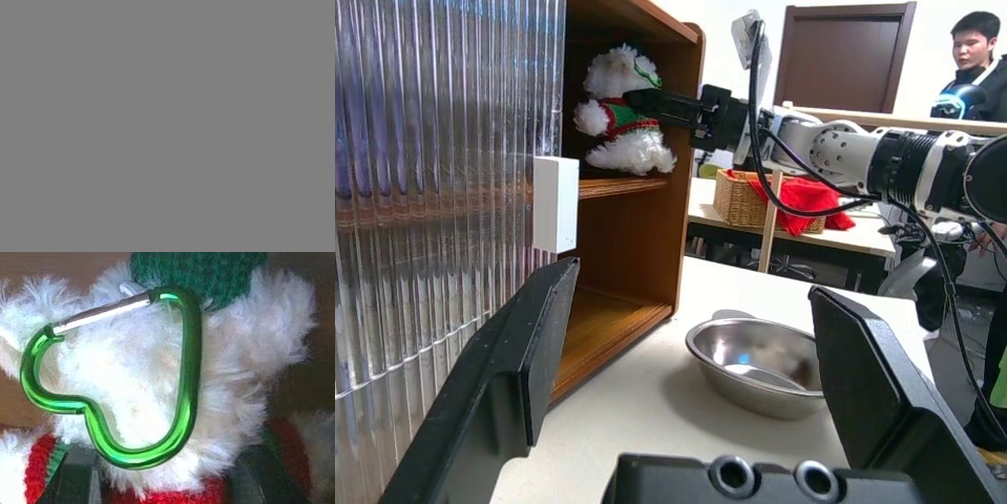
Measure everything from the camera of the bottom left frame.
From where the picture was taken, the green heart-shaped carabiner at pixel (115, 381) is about 9.0cm away.
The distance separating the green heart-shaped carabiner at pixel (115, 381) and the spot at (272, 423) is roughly 3.6cm.
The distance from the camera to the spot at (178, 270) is 8.9cm.
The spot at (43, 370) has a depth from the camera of 9.6cm.
